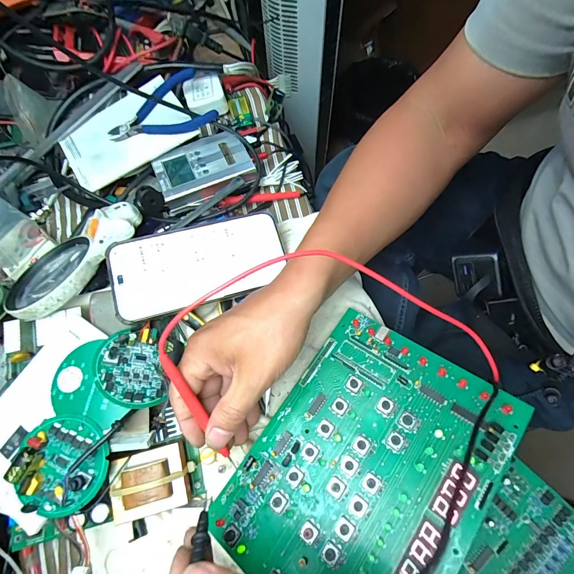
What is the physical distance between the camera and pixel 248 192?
372 millimetres

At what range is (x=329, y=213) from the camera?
0.286 meters

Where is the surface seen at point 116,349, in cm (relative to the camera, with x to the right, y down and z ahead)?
(-14.6, 5.3, 28.5)

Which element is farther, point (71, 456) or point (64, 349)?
point (64, 349)

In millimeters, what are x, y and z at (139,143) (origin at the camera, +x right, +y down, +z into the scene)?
(-161, -157, 366)

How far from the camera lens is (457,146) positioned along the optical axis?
30.3 centimetres

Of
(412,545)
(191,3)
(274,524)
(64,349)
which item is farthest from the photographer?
(191,3)

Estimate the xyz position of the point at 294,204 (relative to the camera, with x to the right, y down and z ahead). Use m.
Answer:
(0.009, -0.099, 0.401)

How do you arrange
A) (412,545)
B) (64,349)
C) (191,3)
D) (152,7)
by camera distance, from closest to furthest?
(412,545) < (64,349) < (152,7) < (191,3)

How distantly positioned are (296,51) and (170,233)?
67.5 centimetres

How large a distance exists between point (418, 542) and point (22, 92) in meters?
0.534

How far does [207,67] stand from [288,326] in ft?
1.124

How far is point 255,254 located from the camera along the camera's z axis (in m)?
0.330

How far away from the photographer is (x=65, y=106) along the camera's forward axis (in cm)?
37.9

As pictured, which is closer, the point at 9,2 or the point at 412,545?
the point at 412,545

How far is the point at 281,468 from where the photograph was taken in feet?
0.879

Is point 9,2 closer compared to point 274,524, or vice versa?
point 274,524

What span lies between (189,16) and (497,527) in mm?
637

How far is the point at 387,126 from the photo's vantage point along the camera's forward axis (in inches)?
12.08

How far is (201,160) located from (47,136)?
174 mm

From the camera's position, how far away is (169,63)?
0.388 meters

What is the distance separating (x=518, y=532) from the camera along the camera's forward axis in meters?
0.258

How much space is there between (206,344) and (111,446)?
0.404 ft
